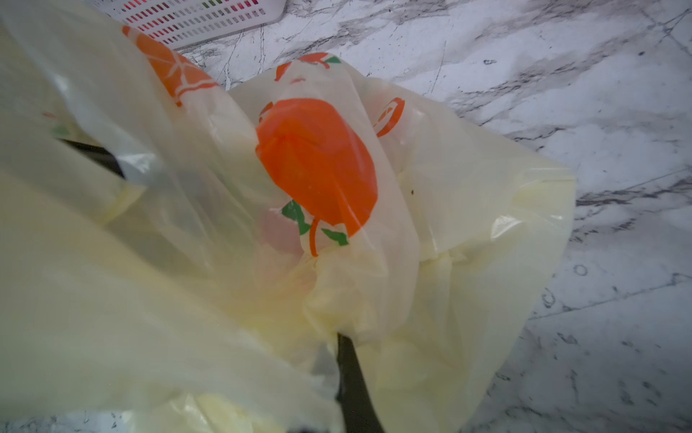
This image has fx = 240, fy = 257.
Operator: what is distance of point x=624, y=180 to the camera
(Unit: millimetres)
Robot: I'd estimate 141 millimetres.
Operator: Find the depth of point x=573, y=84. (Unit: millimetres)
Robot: Approximately 170 millimetres.
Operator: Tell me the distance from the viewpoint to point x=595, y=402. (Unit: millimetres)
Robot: It's about 115 millimetres away.
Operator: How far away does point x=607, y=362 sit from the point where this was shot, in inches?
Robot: It's roughly 4.7 inches from the lens.
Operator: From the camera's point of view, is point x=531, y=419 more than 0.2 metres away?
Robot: No
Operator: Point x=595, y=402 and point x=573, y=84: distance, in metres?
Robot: About 0.180 metres apart.
